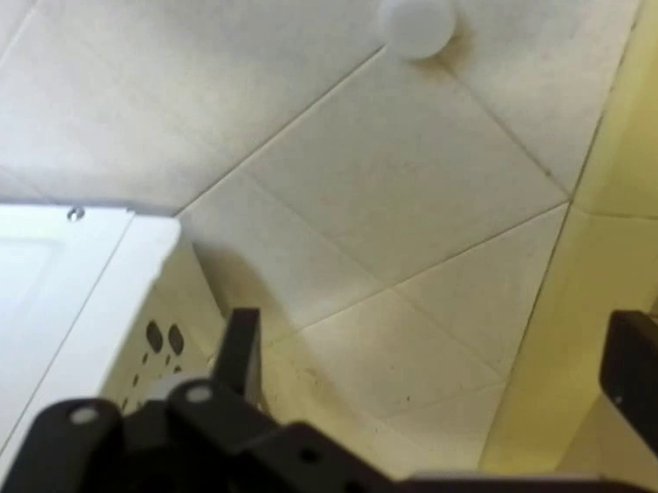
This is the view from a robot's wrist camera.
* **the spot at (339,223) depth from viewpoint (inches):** 13
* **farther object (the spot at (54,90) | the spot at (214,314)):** spot at (214,314)
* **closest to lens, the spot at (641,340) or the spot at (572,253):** spot at (641,340)
